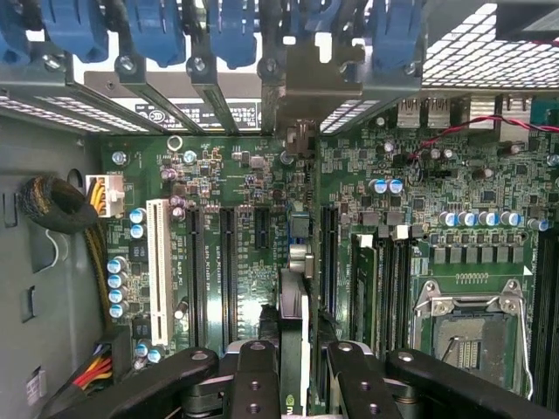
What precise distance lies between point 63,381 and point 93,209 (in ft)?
0.296

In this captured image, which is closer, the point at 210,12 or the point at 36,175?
the point at 210,12

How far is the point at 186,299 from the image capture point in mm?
212

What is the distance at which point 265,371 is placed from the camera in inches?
3.61

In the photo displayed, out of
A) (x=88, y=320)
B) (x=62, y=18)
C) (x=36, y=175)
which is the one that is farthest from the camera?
(x=88, y=320)

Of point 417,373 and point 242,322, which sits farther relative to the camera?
point 242,322

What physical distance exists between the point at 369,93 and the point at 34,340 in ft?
0.574

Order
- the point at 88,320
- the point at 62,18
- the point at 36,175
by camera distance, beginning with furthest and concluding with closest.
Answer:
1. the point at 88,320
2. the point at 36,175
3. the point at 62,18

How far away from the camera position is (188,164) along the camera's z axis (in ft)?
0.676

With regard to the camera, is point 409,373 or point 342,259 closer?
point 409,373

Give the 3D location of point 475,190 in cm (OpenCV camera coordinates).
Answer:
(12.5, -1.4, 21.7)

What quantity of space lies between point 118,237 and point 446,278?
20.8cm

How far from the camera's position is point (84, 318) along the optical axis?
19.3 cm

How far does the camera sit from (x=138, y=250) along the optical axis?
0.205m

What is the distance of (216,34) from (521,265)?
0.237 meters

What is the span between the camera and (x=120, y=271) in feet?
0.677

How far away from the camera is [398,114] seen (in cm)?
19.4

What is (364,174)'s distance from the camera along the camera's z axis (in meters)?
0.212

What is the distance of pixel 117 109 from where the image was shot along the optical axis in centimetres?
13.7

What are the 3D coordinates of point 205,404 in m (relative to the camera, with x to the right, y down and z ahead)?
(-0.020, 0.052, 0.092)

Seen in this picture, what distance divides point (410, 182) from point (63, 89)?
18.6cm

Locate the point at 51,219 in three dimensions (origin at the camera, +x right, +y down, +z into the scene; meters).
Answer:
(-0.096, 0.003, 0.144)

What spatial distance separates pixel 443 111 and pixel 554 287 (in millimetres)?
140
